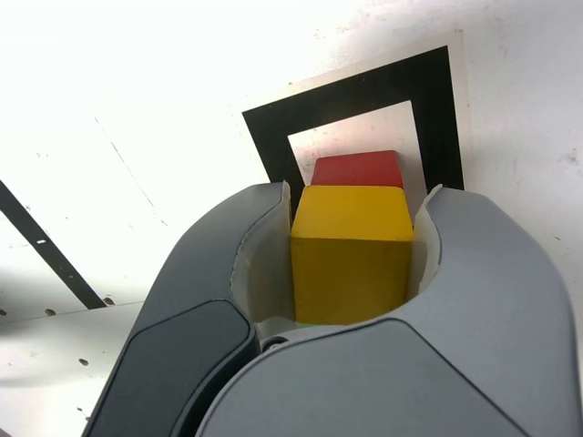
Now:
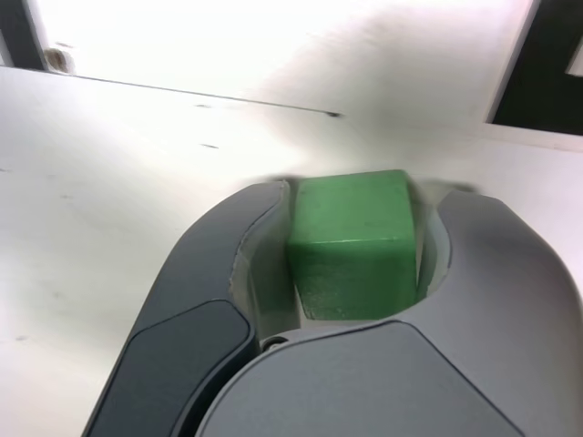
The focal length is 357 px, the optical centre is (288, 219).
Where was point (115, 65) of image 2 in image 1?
[133, 296]
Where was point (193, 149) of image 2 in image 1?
hidden
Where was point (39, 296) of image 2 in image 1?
hidden
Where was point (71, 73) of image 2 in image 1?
[116, 304]
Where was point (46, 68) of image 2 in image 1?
[105, 306]
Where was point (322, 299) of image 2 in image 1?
hidden
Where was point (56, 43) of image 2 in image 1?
[105, 295]
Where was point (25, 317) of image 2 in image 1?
hidden
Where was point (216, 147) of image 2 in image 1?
hidden
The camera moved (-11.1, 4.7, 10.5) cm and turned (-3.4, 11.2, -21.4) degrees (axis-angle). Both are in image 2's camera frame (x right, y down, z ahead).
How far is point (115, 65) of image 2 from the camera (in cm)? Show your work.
Match in image 1: (133, 296)
Lens distortion: small
With the camera's turn undone = (133, 296) rotated by (3.4, -11.2, 21.4) degrees = (28, 200)
Shift in y = 200 - 65 = 135 px
Pixels from centre = 200 - 219 = -19 px
Depth = (focal length * move down - pixels from centre * move ahead) / shift = (357 * 4.7 - (-19) * 10.5) / 135 = (1677.9 - (-199.5)) / 135 = 1877.4 / 135 = 13.9 cm
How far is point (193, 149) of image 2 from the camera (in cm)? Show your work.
Match in image 1: hidden, so can't triangulate
Estimated depth: about 14.9 cm
